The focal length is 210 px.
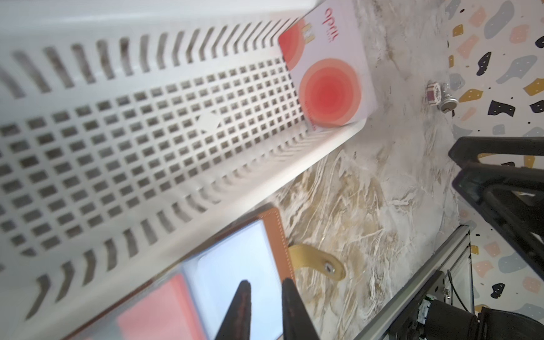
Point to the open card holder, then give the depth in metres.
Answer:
[275, 236], 0.178 metres

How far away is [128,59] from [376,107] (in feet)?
0.591

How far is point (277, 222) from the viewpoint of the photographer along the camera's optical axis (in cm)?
18.1

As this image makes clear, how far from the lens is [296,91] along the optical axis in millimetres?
198

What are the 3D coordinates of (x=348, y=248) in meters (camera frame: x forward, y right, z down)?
(0.248, 0.089, 0.087)

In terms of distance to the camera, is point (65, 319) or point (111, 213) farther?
point (111, 213)

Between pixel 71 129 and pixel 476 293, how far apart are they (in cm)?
84.4

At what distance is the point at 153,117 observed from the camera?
0.129 m

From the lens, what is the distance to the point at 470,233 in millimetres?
550

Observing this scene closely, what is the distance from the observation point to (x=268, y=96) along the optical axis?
0.179 m

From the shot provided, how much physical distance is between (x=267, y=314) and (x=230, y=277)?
0.049 m

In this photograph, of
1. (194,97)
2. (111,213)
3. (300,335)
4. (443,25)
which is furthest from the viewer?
(443,25)

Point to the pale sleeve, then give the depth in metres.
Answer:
(230, 262), 0.152 metres

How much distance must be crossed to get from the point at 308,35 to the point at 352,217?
186mm

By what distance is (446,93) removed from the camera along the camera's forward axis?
1.367 ft

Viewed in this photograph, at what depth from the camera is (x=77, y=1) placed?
8.1cm

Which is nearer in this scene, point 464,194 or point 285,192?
point 464,194

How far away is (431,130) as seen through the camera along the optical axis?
0.407 m

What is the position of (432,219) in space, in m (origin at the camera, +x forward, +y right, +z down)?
(0.403, 0.302, 0.087)
